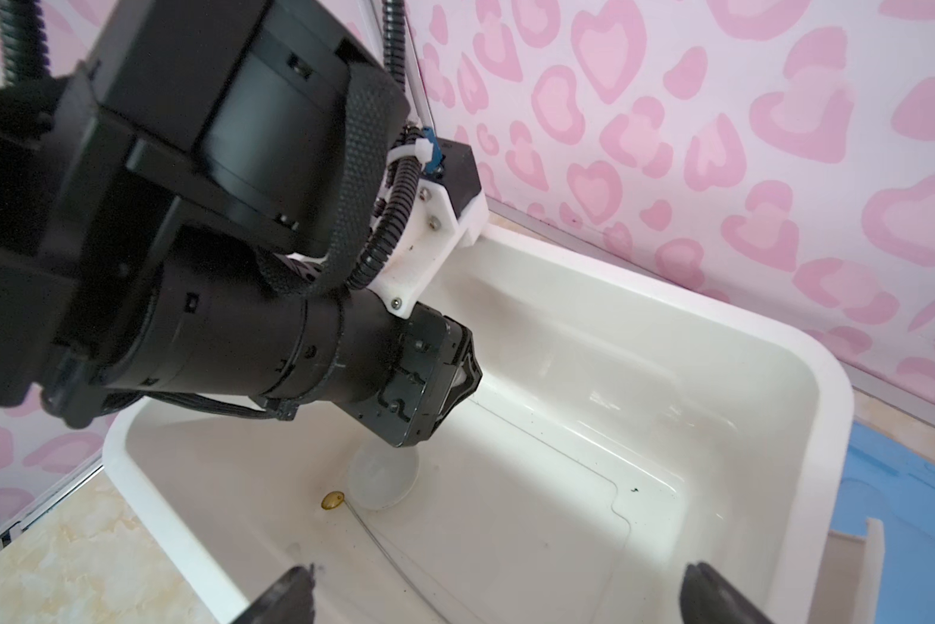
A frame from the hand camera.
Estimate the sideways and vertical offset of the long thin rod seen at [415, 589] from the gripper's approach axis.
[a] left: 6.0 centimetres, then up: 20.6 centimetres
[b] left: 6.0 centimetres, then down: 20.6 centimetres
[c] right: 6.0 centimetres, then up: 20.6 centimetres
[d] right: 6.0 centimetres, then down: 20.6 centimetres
b
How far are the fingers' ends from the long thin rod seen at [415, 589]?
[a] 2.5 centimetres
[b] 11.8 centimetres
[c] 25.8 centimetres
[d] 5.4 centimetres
c
